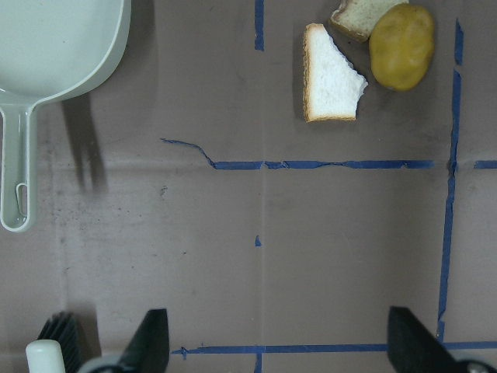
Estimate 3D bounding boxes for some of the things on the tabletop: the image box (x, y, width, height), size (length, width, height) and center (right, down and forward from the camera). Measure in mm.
1. yellow potato: [369, 4, 66, 87], [86, 64, 48], [164, -151, 399] mm

